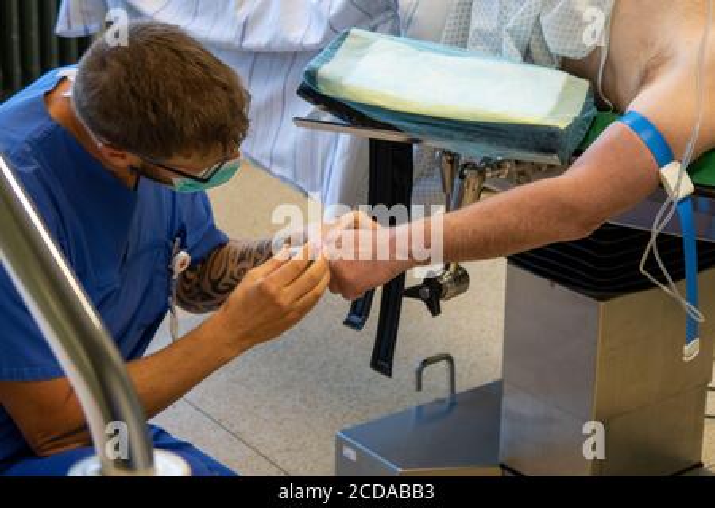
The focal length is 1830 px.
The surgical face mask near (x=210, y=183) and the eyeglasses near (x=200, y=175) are 2.0 centimetres apart.
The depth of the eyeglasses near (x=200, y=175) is 230.3 centimetres.
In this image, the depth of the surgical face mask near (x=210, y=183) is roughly 231.7 centimetres.
